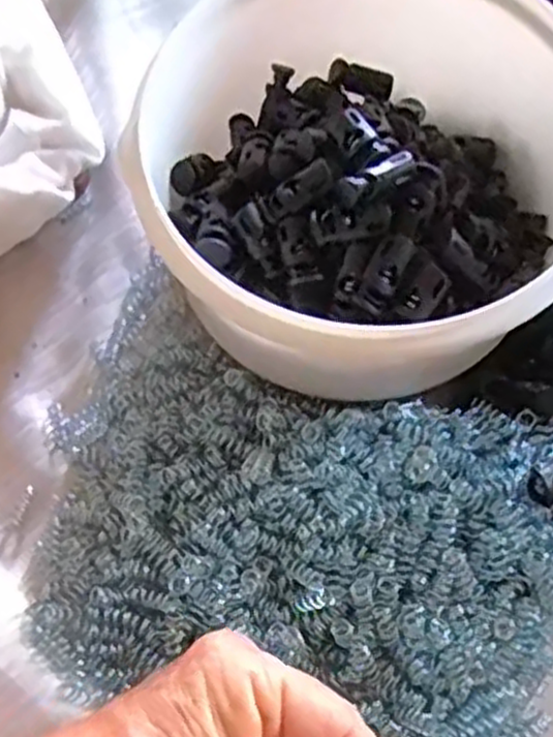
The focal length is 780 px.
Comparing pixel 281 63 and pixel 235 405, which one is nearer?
pixel 235 405

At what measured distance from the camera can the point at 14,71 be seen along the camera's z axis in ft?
1.074

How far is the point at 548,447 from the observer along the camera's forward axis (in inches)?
11.44

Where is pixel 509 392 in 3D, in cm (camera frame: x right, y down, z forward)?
(8.8, 1.0, 30.2)

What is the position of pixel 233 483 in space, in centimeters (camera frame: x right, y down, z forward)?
(-1.6, 4.3, 28.4)

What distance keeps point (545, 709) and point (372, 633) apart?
0.072 meters

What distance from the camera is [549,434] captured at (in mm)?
294

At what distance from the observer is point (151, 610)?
0.269m

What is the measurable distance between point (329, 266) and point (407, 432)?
68 millimetres

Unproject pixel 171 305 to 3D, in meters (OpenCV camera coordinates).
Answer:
(-0.045, -0.026, 0.336)

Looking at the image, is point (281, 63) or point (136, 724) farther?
point (281, 63)

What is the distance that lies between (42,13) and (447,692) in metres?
0.329

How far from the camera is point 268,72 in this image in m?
0.337

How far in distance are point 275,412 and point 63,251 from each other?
127mm

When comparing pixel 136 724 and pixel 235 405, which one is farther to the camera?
pixel 235 405

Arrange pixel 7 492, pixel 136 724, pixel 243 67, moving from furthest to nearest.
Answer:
pixel 243 67 → pixel 7 492 → pixel 136 724

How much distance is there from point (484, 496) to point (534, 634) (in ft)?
0.179

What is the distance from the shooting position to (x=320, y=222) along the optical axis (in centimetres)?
27.8

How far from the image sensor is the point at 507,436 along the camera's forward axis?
0.293m

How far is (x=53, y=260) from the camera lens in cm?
34.9

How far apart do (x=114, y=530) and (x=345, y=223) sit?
13.8cm

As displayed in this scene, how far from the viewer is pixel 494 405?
0.986 feet

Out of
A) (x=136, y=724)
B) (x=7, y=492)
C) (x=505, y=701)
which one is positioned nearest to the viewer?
(x=136, y=724)
